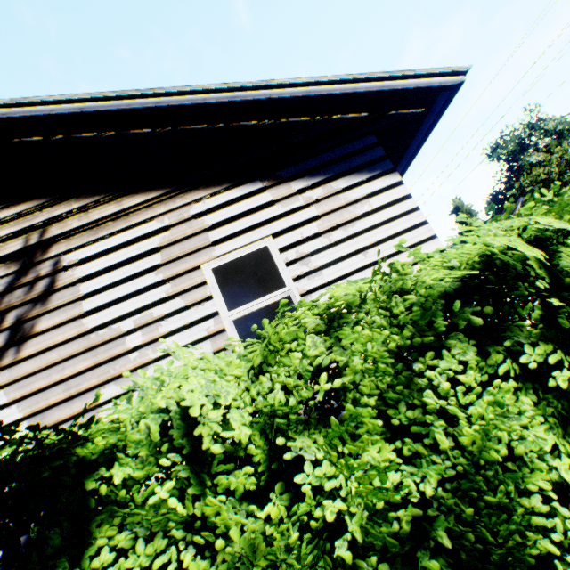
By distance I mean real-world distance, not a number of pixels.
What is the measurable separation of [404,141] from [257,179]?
280 centimetres

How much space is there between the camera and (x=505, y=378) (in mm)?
2068

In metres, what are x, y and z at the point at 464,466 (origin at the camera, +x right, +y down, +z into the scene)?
(0.95, 0.96, 1.51)

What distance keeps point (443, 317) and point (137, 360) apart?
342 cm

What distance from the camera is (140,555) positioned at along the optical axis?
1.66m

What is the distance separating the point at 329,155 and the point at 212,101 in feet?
5.83

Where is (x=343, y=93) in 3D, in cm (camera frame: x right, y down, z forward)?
(80, -262, 391)

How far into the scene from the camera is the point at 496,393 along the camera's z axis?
1741mm

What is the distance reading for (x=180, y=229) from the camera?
157 inches

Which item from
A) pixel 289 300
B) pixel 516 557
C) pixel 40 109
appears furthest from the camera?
pixel 289 300

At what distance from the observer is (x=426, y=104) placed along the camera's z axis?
171 inches

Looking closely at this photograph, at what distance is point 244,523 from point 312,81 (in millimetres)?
4695

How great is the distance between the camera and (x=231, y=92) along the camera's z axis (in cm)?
388

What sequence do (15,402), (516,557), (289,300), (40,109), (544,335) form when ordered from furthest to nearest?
1. (289,300)
2. (40,109)
3. (15,402)
4. (544,335)
5. (516,557)

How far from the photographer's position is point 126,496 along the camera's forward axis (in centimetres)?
163

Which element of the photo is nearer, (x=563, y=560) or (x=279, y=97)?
(x=563, y=560)

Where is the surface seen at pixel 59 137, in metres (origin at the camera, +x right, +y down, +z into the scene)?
(-3.46, -2.26, 4.36)

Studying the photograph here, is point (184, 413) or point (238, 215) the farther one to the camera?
point (238, 215)

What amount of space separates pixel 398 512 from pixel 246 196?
148 inches

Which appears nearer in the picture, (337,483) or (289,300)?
(337,483)

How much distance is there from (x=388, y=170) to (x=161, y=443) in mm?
4273

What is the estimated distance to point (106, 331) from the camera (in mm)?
3643

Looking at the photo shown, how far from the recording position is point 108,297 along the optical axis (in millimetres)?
3750
